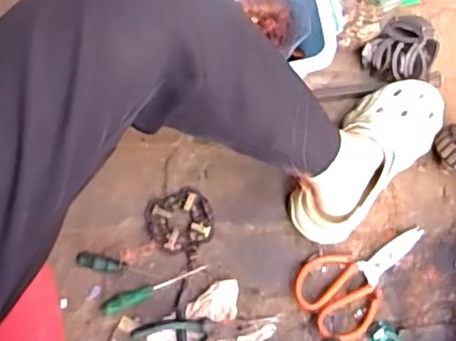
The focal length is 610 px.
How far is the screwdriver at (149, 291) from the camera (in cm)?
78.8
